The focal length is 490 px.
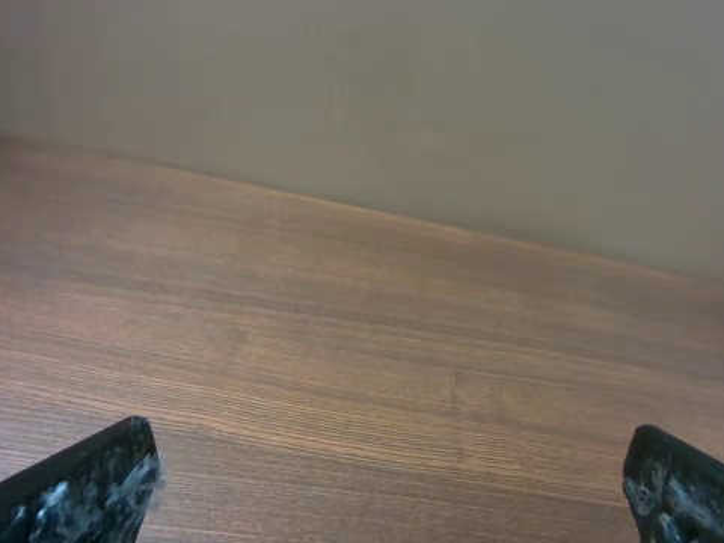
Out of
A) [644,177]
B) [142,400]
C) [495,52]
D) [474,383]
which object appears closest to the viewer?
[142,400]

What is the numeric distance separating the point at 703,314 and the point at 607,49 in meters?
0.328

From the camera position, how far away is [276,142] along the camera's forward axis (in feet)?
1.985

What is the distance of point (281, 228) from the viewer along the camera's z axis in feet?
1.775

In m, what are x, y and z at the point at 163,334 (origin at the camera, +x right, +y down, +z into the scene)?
(-0.144, 0.046, 0.368)

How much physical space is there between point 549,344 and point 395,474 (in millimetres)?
219

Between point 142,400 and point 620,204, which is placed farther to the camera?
point 620,204

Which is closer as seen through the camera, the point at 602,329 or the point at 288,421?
the point at 288,421

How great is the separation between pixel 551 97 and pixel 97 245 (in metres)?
0.500

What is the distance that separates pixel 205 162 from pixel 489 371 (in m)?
0.435

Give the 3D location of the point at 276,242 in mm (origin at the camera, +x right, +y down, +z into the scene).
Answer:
(-87, -30, 512)

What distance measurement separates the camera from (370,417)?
0.331m

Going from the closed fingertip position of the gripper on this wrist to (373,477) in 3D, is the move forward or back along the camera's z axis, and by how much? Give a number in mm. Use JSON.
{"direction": "forward", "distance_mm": 196}

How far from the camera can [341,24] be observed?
535 millimetres

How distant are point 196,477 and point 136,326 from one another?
14.1 cm

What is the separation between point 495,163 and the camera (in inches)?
23.58

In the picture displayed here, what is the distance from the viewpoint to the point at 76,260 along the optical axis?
1.398ft

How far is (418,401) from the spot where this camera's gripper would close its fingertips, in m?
0.265

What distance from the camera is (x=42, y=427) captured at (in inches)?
11.22

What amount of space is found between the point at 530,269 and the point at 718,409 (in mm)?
235

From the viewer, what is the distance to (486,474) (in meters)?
0.305

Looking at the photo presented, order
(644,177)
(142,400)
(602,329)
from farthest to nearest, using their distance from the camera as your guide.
1. (644,177)
2. (602,329)
3. (142,400)

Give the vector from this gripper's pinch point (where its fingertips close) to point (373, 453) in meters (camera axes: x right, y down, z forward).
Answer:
(0.001, 0.080, 0.211)

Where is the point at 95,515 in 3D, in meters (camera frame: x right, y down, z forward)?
(-0.043, 0.039, 0.081)

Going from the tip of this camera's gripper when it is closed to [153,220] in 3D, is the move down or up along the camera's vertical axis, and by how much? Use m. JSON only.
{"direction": "up", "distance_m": 0.085}

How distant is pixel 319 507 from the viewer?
269 mm

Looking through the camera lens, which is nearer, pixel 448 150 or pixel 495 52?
pixel 495 52
